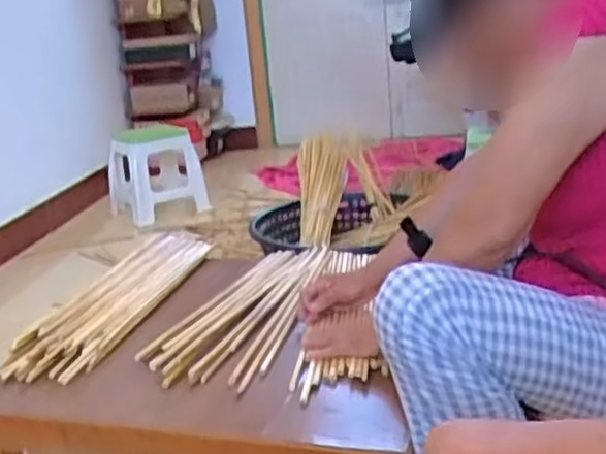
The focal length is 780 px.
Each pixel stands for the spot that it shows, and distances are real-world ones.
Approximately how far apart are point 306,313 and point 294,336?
0.059m

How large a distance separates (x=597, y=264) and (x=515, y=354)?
18.6cm

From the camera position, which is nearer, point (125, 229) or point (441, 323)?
point (441, 323)

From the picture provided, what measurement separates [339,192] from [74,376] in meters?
1.109

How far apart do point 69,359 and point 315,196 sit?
0.993m

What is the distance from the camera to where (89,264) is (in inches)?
91.37

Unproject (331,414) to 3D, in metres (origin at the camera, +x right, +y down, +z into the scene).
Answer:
(0.037, 0.242, 1.004)

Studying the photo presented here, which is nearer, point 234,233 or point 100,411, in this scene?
point 100,411

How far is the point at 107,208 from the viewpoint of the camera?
2.802m

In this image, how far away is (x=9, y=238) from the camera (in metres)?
2.506

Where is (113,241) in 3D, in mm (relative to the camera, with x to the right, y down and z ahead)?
(-633, 50, 2578)

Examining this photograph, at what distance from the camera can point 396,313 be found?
0.856 metres

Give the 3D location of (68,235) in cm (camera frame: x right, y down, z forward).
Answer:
(-78.5, 2.9, 259.0)

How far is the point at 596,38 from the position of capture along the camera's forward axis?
0.856m

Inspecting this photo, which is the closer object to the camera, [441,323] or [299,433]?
[441,323]

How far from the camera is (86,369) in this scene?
3.800 feet

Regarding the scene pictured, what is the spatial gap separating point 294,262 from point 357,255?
0.131m

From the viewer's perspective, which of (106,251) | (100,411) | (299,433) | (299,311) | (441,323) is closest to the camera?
(441,323)

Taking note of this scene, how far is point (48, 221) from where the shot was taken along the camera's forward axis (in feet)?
8.999

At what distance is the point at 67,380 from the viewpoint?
1.140m

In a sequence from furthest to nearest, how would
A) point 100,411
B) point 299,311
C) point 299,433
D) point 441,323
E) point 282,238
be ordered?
point 282,238, point 299,311, point 100,411, point 299,433, point 441,323

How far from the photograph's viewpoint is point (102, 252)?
2.489m

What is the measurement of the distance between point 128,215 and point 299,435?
1965mm
